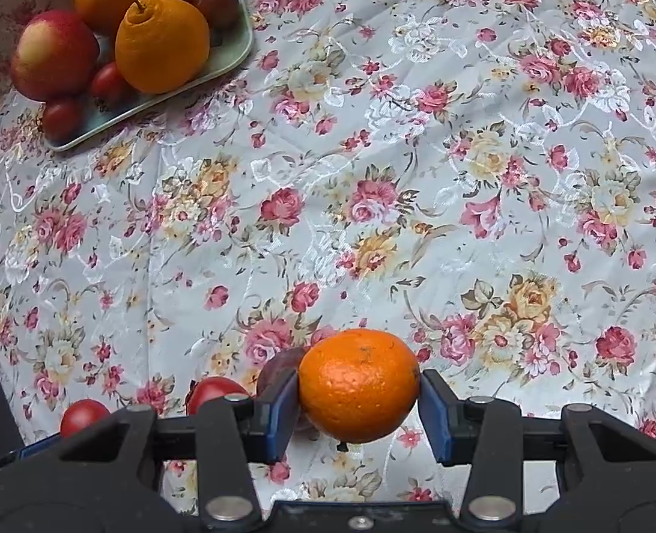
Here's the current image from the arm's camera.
Tell me the distance from the camera to the pale green tray at (x=232, y=50).
about 29.1 cm
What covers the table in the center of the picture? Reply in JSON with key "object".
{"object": "floral tablecloth"}
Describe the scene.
A black two-fingered gripper with blue pads holds an orange citrus fruit above a table. The table is covered with a pale cloth printed with pink and yellow flowers. Several fruits sit in a pale tray at the upper left, and more round red items are partly hidden behind the gripper.
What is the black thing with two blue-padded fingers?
A robot gripper
distance camera the mandarin at (x=359, y=385)
about 12.0 cm
How far apart are the pale green tray at (x=232, y=50) and the mandarin at (x=359, y=385) in real space, point to point?
about 26.6 cm
Range to the flowered tablecloth at (x=412, y=176)?
about 25.0 cm
